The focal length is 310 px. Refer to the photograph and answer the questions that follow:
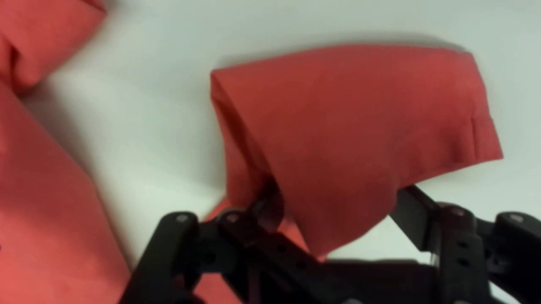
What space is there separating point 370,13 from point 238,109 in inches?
2.84

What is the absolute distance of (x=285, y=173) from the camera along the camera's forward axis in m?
0.13

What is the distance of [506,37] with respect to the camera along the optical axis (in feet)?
0.47

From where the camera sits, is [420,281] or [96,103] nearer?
[420,281]

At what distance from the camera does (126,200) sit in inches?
6.31

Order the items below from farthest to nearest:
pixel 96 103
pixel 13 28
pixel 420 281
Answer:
pixel 96 103
pixel 13 28
pixel 420 281

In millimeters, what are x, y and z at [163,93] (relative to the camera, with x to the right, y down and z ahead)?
(-50, -28, 143)

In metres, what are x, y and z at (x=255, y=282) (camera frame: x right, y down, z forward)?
(-0.006, 0.044, 0.104)

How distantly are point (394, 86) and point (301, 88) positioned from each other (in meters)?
0.04

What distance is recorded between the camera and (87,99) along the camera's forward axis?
0.14 metres

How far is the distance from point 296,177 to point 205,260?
5.1 centimetres

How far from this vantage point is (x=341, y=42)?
14.0cm

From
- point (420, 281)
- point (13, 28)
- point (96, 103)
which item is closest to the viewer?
point (420, 281)

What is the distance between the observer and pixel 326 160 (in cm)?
13.0

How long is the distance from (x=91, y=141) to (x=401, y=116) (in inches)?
5.66

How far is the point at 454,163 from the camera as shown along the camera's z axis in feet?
0.47

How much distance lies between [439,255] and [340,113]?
2.55 inches

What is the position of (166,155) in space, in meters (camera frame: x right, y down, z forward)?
(-0.052, 0.001, 0.153)

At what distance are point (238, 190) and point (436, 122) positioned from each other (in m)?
0.10

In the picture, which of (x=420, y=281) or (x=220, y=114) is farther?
(x=220, y=114)

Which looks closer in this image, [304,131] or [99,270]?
[304,131]

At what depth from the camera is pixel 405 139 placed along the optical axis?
13.7 centimetres

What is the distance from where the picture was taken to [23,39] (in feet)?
0.40
